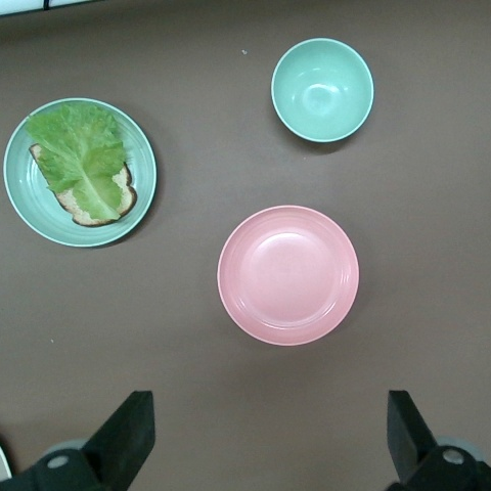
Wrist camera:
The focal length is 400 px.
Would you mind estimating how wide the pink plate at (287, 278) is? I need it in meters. Close to 0.196 meters.
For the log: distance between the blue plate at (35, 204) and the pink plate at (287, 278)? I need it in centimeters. 36.1 centimeters or so.
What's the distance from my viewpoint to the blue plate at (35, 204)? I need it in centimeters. The blue plate at (35, 204) sits about 53.5 centimeters away.
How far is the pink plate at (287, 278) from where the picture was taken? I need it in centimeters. The camera is 57.2 centimeters from the pink plate at (287, 278).
